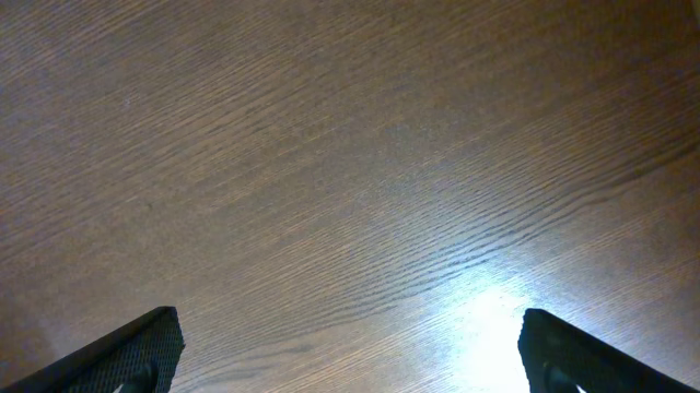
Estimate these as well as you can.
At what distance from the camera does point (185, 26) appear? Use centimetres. Point (185, 26) has a depth from the camera of 24.2 centimetres.
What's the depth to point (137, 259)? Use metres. The camera sees point (137, 259) at a depth of 0.268 metres.
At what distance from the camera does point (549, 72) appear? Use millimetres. The estimated depth of point (549, 72) from the camera is 263 millimetres.
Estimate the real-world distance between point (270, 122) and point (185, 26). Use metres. The direct distance between point (270, 122) and point (185, 26) works out to 0.086 metres.
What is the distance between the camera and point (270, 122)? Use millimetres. Point (270, 122) sits 257 millimetres from the camera.
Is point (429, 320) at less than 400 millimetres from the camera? Yes
